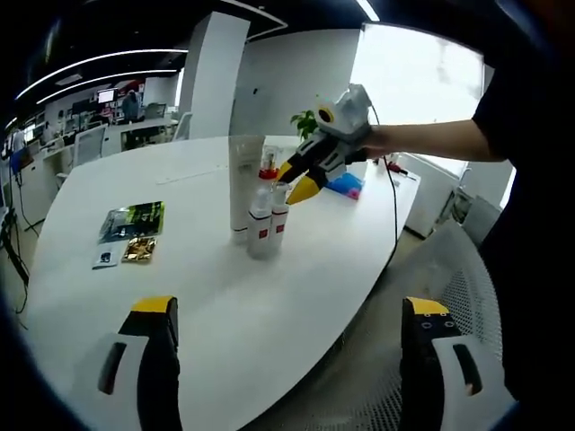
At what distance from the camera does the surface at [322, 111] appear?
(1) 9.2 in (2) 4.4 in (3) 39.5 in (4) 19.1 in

(1) 9.2 in

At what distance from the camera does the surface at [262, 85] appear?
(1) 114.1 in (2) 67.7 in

(1) 114.1 in

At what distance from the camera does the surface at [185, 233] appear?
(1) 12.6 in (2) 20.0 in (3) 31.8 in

(1) 12.6 in

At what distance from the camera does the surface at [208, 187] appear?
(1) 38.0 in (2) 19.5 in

(2) 19.5 in

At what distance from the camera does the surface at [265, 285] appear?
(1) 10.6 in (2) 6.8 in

(1) 10.6 in

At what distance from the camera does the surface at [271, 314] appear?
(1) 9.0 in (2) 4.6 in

(1) 9.0 in

